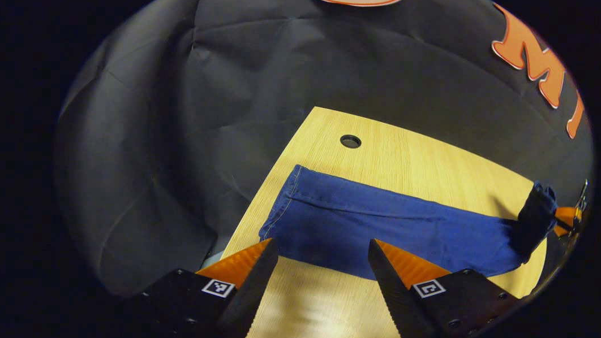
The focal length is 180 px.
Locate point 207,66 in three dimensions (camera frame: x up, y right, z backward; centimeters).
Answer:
(37.9, -32.4, -45.3)

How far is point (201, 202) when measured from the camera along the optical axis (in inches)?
29.97

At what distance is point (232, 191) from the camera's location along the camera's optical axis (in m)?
0.845

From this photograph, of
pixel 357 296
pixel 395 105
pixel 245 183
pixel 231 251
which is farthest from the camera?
pixel 245 183

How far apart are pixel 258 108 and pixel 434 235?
26.53 inches

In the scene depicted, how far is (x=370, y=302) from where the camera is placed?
18.1 cm

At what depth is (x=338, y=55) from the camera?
0.416 meters

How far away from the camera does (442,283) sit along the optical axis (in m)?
0.053

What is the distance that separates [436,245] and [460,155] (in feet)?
1.324

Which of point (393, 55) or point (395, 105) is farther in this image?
point (395, 105)

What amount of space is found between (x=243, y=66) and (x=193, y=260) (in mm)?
1010

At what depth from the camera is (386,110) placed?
0.508m

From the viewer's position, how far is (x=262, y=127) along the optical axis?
0.668 metres

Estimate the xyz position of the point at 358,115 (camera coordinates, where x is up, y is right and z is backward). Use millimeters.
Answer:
(204, 190, -556)

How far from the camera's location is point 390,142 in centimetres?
45.1

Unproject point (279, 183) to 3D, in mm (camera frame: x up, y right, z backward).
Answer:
(-33, -41, -347)

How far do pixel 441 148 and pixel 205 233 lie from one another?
44.66 inches

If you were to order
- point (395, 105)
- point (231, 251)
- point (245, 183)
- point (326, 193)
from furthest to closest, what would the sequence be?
point (245, 183) > point (395, 105) > point (326, 193) > point (231, 251)

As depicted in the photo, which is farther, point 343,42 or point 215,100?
point 215,100

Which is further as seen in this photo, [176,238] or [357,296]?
[176,238]

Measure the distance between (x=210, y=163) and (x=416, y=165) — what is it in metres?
0.745

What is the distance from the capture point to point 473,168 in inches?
14.99

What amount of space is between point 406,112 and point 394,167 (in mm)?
257
